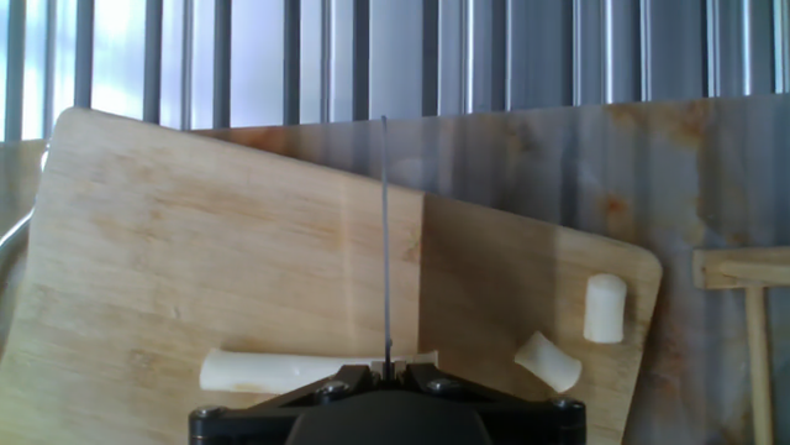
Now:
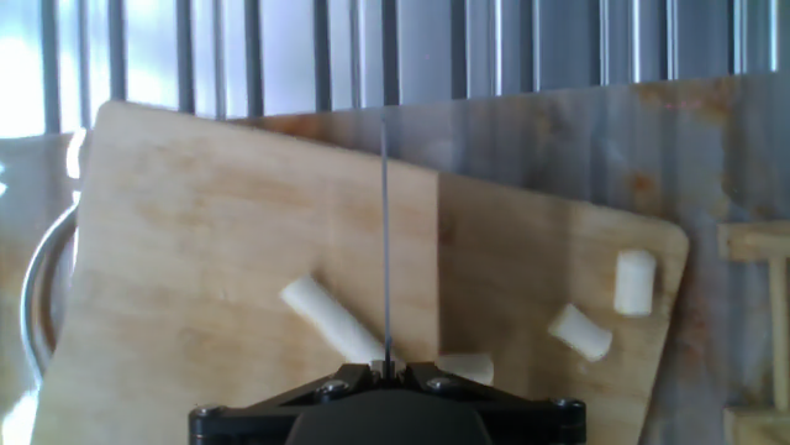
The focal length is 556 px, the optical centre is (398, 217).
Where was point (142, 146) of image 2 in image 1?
[100, 156]
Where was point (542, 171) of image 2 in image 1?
[513, 192]
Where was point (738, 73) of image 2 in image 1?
[712, 96]
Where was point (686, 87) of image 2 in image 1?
[660, 109]
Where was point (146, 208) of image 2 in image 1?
[100, 220]
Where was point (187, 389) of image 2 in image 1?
[134, 413]
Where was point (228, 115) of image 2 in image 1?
[193, 128]
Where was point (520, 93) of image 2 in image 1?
[491, 111]
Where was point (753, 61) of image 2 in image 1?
[727, 84]
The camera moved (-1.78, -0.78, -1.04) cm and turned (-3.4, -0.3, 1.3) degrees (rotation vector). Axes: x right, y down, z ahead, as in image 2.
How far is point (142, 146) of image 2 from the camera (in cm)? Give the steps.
Match in image 1: (100, 156)
Lens distortion: small
Without the rotation = (100, 156) rotated by (3.4, 0.3, -1.3) degrees = (100, 129)
Disparity in x = 100 − 142 = -42 px
Pixels from centre = 100 − 398 = -298 px
Depth = (focal length × move right − pixels from centre × move ahead) / disparity = (556 × (-1.78) − (-298) × (-1.04)) / (-42) = (-989.68 − 309.92) / (-42) = -1299.6 / (-42) = 30.9 cm
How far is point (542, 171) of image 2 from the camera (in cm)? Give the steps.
Match in image 1: (513, 192)
Lens distortion: small
Without the rotation = (513, 192) rotated by (3.4, 0.3, -1.3) degrees = (516, 156)
Disparity in x = 516 − 542 = -26 px
Pixels from centre = 516 − 398 = 118 px
Depth = (focal length × move right − pixels from centre × move ahead) / disparity = (556 × (-1.78) − 118 × (-1.04)) / (-26) = (-989.68 − (-122.72)) / (-26) = -866.96 / (-26) = 33.3 cm
